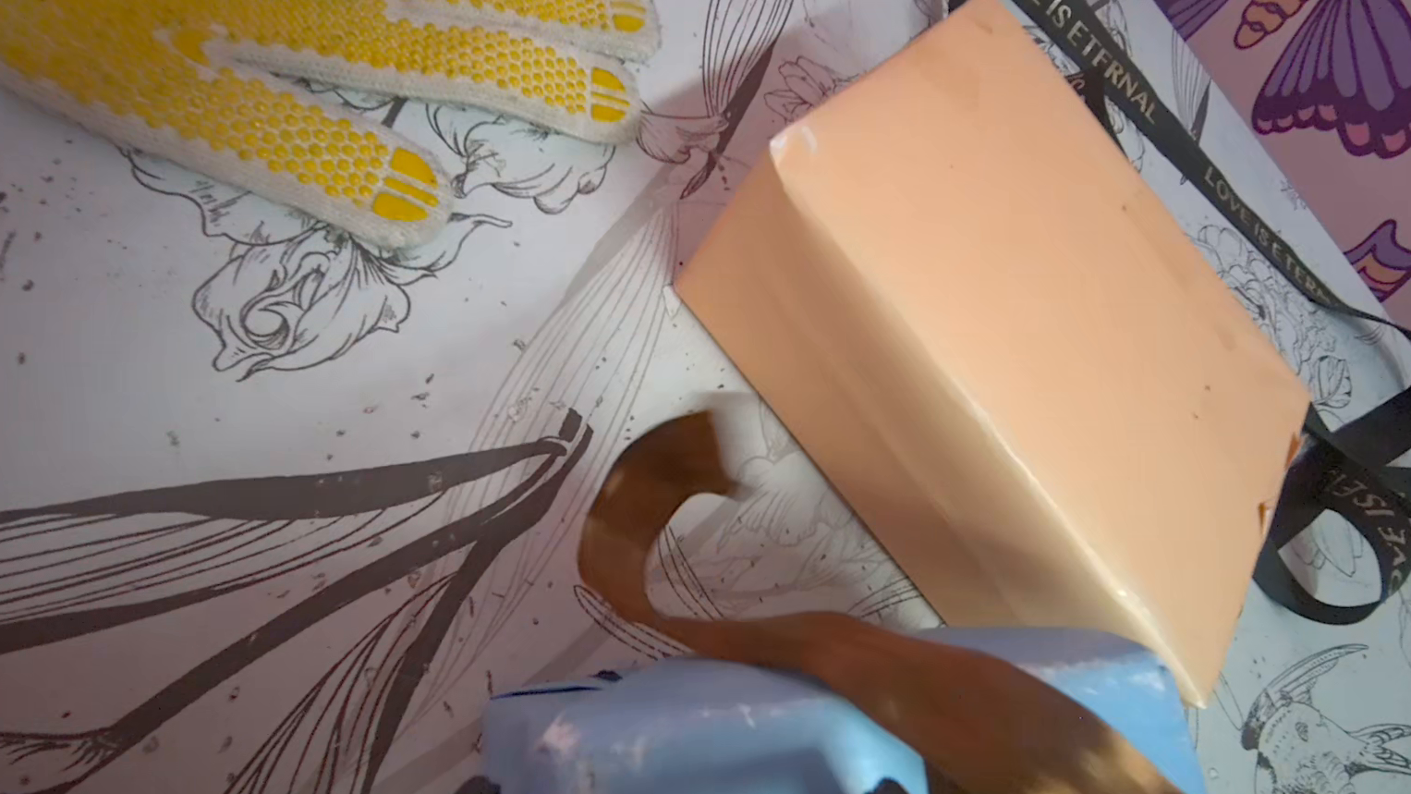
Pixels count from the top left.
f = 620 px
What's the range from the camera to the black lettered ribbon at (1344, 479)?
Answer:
About 28.9 cm.
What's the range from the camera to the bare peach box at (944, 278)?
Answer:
About 15.6 cm.
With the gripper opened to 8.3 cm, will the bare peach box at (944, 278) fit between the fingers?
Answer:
No.
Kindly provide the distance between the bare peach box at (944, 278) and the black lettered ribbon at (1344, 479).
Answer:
They're about 28.2 cm apart.
